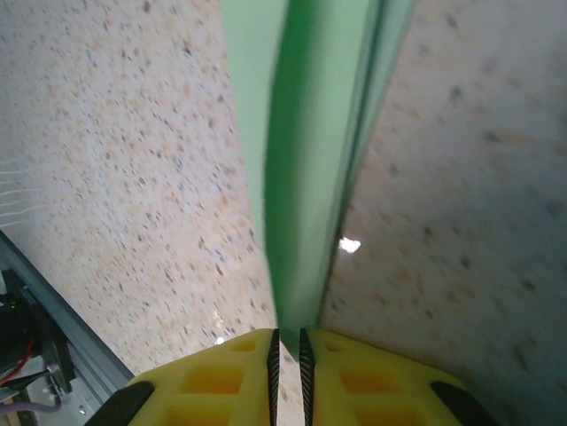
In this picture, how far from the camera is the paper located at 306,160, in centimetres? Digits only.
8.1

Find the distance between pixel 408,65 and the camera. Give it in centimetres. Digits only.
6.1

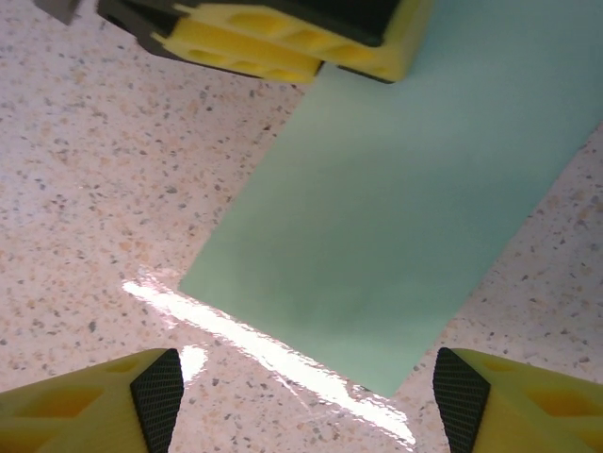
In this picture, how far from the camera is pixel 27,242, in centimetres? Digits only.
16.9

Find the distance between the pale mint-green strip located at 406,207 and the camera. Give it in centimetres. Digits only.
14.4

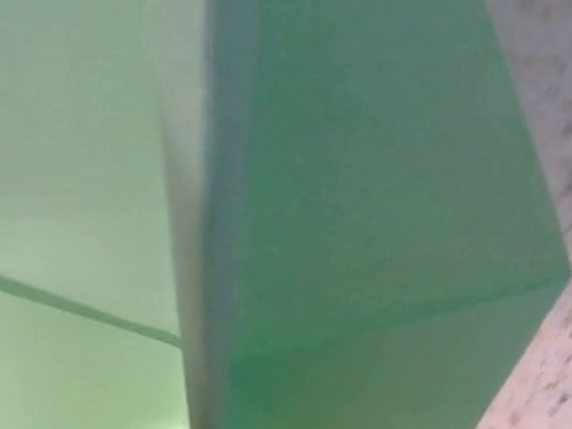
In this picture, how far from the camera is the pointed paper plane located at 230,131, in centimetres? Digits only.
9.2

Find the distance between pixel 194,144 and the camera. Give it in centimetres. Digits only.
9.1

